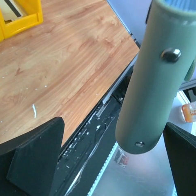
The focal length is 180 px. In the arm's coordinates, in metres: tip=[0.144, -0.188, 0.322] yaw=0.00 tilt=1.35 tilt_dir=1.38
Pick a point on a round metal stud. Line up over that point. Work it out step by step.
Round metal stud: at (170, 54)
Spot straight below the gripper: (17, 151)
Offset right in the image ≈ -0.035 m (measured parallel to the ground, though from here the point appears right of the landing spot)
Offset up in the image ≈ 0.005 m
Image right, in the arm's axes = (cos(yaw), sin(yaw)) = (cos(0.00), sin(0.00)) = (1.000, 0.000)
Image up, in the arm's axes = (-sin(yaw), cos(yaw)) = (0.000, 1.000)
Move = offset right × image right + offset up × image up = -0.035 × (1.000, 0.000) + 0.005 × (0.000, 1.000) = (-0.035, 0.005) m
Goal = tip + move = (0.144, -0.188) + (-0.035, 0.005) = (0.109, -0.183) m
Length of the move = √((-0.035)² + 0.005²) = 0.035 m
Lined up already (within 0.02 m)? 0.035 ≥ 0.02, so no
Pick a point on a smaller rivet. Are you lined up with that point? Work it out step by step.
Smaller rivet: at (138, 143)
Spot straight below the gripper: (17, 151)
Offset right in the image ≈ -0.005 m (measured parallel to the ground, though from here the point appears right of the landing spot)
Offset up in the image ≈ -0.023 m (measured parallel to the ground, though from here the point appears above the landing spot)
Image right, in the arm's axes = (cos(yaw), sin(yaw)) = (cos(0.00), sin(0.00)) = (1.000, 0.000)
Image up, in the arm's axes = (-sin(yaw), cos(yaw)) = (0.000, 1.000)
Move = offset right × image right + offset up × image up = -0.005 × (1.000, 0.000) + (-0.023) × (0.000, 1.000) = (-0.005, -0.023) m
Goal = tip + move = (0.144, -0.188) + (-0.005, -0.023) = (0.139, -0.211) m
Length of the move = √((-0.005)² + (-0.023)²) = 0.024 m
Lined up (within 0.02 m)? 0.024 ≥ 0.02, so no
